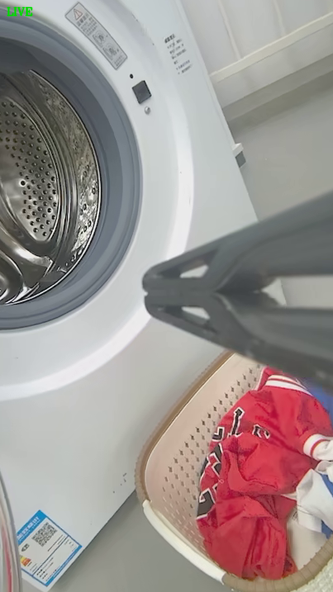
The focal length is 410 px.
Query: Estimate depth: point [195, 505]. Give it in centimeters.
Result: 56.3 cm.
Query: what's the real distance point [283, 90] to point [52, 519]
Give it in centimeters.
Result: 183.5 cm.
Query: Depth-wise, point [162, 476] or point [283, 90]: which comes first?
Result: Point [162, 476].
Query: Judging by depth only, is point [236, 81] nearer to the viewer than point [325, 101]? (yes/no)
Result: No.
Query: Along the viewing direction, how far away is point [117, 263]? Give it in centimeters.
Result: 54.4 cm.
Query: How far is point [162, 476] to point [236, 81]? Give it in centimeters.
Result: 183.0 cm.
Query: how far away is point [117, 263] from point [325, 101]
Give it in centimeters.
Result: 141.7 cm.
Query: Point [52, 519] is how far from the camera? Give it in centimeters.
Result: 53.3 cm.
